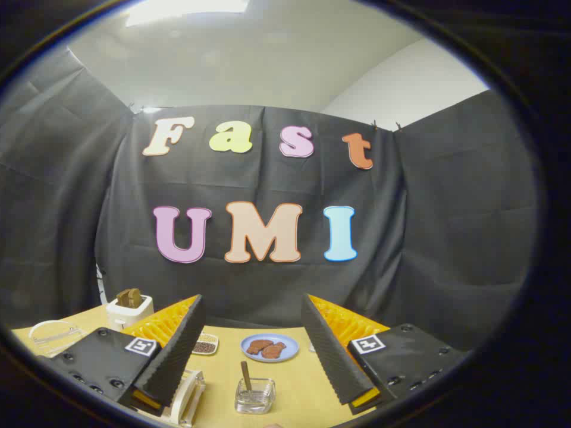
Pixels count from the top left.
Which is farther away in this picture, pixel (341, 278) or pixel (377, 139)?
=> pixel (377, 139)
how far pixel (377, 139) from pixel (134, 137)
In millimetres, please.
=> 1593mm
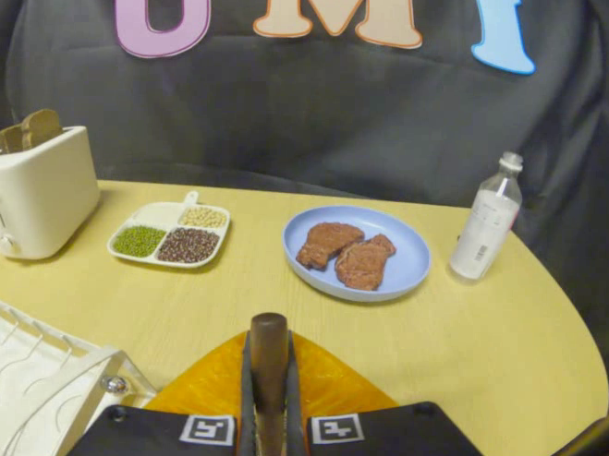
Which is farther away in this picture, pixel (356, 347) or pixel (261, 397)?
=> pixel (356, 347)
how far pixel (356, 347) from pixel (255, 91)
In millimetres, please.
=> 566mm
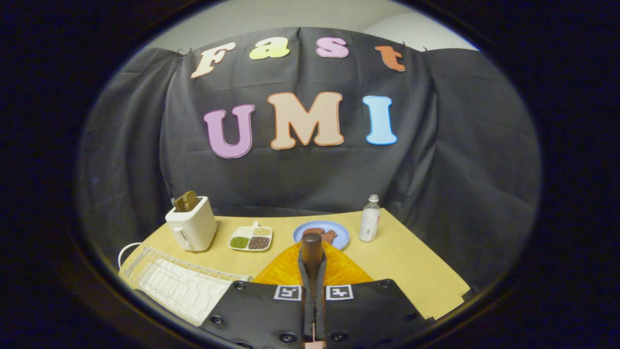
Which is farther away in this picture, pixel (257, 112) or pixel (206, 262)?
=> pixel (257, 112)
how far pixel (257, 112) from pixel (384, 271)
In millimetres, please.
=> 896mm
